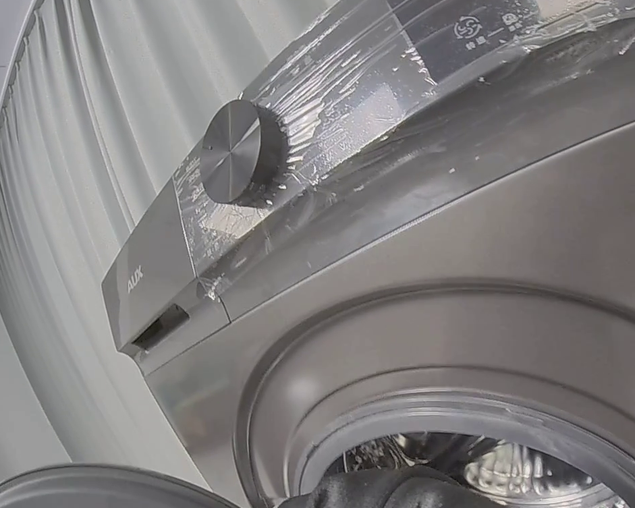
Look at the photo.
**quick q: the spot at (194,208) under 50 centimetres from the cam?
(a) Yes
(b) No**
(a) Yes

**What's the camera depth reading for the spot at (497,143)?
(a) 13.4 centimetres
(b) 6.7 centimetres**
(a) 13.4 centimetres

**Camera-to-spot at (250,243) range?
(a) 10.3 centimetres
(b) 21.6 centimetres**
(b) 21.6 centimetres

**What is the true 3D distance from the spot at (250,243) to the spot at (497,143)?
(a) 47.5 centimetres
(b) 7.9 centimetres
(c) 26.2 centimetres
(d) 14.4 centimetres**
(d) 14.4 centimetres

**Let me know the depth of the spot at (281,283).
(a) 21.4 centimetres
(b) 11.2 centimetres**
(a) 21.4 centimetres

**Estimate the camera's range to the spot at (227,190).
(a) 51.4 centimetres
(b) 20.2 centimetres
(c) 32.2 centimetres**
(b) 20.2 centimetres

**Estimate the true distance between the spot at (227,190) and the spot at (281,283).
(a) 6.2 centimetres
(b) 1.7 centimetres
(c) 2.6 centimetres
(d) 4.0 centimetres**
(a) 6.2 centimetres

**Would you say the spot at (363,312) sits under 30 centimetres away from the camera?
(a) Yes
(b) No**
(a) Yes

